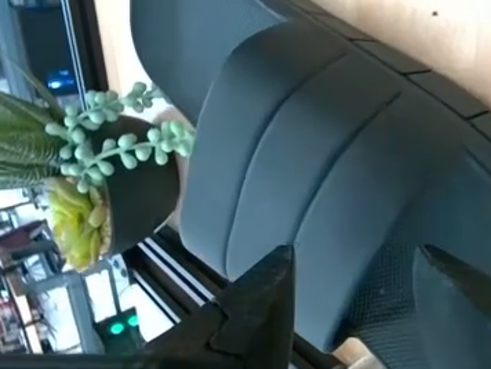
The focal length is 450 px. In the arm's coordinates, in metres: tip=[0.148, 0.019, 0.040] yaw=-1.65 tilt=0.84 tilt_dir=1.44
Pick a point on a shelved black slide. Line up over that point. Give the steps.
Shelved black slide: pixel (357, 163)
Where the gripper would land: (366, 253)
Offset right in the picture ≈ -0.006 m
Offset up in the picture ≈ 0.023 m
Picture right, in the arm's axes = (cos(yaw), sin(yaw)) = (cos(-1.65), sin(-1.65)) = (-0.079, -0.997)
Picture up, in the arm's axes = (-sin(yaw), cos(yaw)) = (0.997, -0.079)
Move = offset right × picture right + offset up × picture up = -0.006 × (-0.079, -0.997) + 0.023 × (0.997, -0.079) = (0.023, 0.004) m
Goal = tip + move = (0.148, 0.019) + (0.023, 0.004) = (0.171, 0.023) m
Distance to move = √(0.023² + 0.004²) = 0.023 m
Lined up before moving (within 0.02 m)? 0.023 ≥ 0.02, so no
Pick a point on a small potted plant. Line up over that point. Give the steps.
Small potted plant: pixel (91, 154)
Where the gripper would land: (366, 253)
Offset right in the picture ≈ -0.224 m
Offset up in the picture ≈ -0.014 m (measured in the arm's xy plane; from this camera angle, the point appears above the landing spot)
Picture right, in the arm's axes = (cos(yaw), sin(yaw)) = (cos(-1.65), sin(-1.65)) = (-0.079, -0.997)
Picture up, in the arm's axes = (-sin(yaw), cos(yaw)) = (0.997, -0.079)
Move = offset right × picture right + offset up × picture up = -0.224 × (-0.079, -0.997) + (-0.014) × (0.997, -0.079) = (0.004, 0.224) m
Goal = tip + move = (0.148, 0.019) + (0.004, 0.224) = (0.152, 0.243) m
Distance to move = √(0.004² + 0.224²) = 0.224 m
Lined up before moving (within 0.02 m)? 0.224 ≥ 0.02, so no
